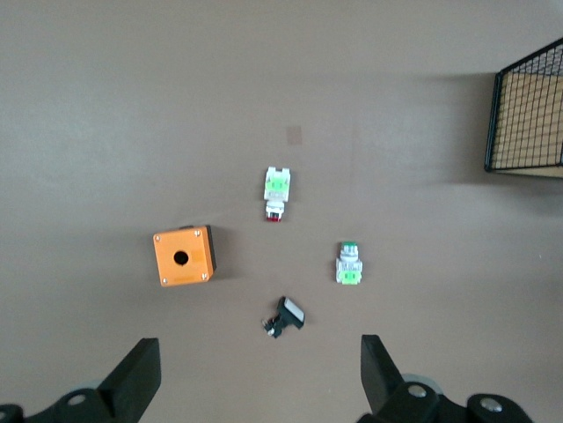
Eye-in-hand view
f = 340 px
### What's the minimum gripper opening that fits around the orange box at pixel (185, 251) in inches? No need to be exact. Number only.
3

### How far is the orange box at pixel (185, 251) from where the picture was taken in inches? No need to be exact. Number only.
19

